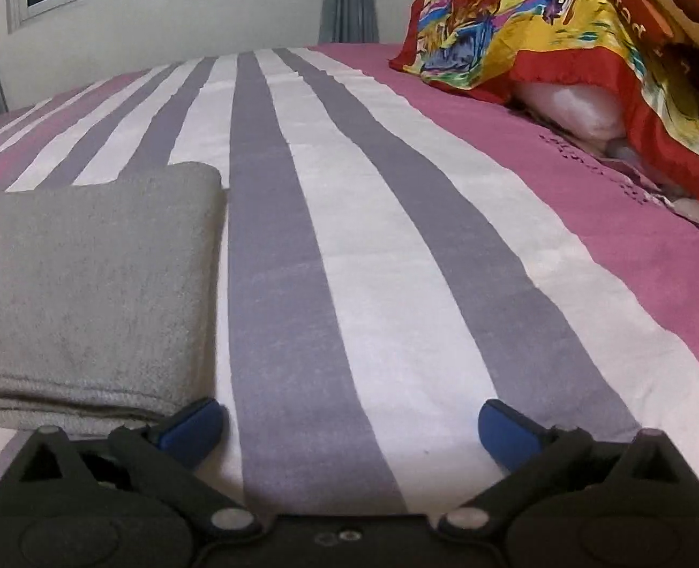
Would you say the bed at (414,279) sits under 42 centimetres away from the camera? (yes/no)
yes
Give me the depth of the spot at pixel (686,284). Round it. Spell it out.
twenty-two centimetres
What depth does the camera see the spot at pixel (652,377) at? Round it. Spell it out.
fifteen centimetres
